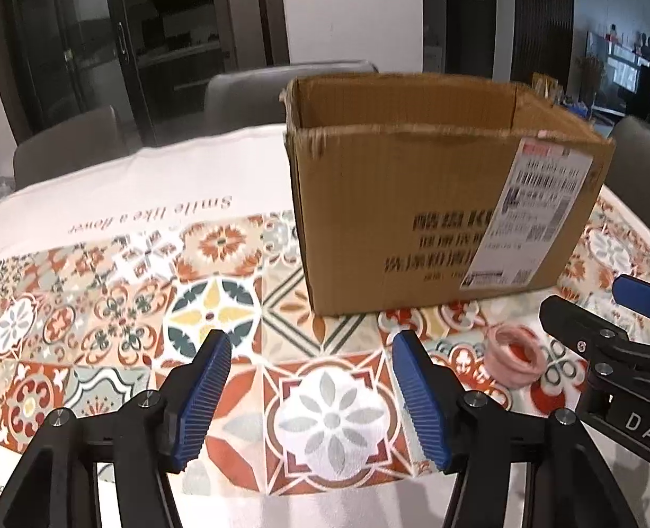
<question>What is the depth value of the white tablecloth at pixel (220, 312)?
1) 10.4in
2) 5.1in</question>
<answer>1</answer>
<question>What is the depth value of point (210, 181)?
1) 10.2in
2) 17.0in</question>
<answer>2</answer>
<question>What is the depth value of point (312, 71)?
1) 10.7in
2) 46.8in
3) 5.1in
4) 22.4in</question>
<answer>4</answer>
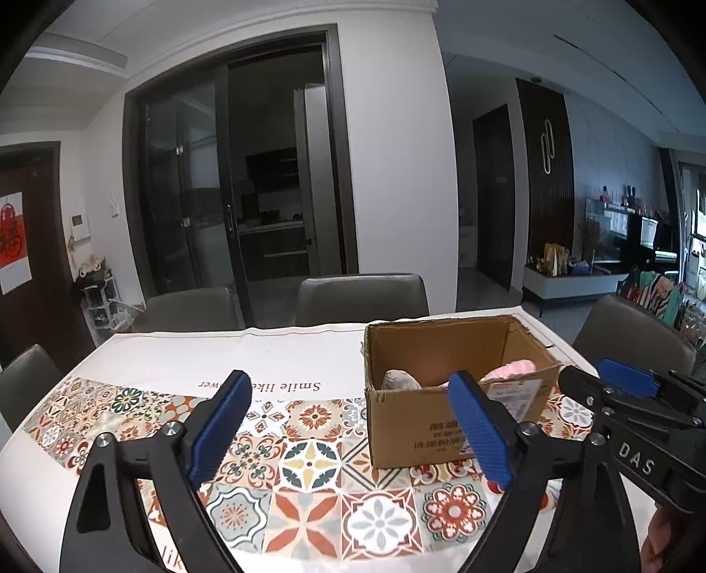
<question>What is the depth value of the open cardboard box at pixel (424, 423)?
1) 10.5in
2) 21.7in
3) 15.1in
4) 31.3in</question>
<answer>1</answer>
<question>What is the depth value of the tablecloth at pixel (309, 463)?
1) 2.7in
2) 5.9in
3) 12.9in</question>
<answer>3</answer>
<question>What is the depth value of point (564, 296)?
1) 76.2in
2) 130.5in
3) 44.5in
4) 223.3in</question>
<answer>1</answer>
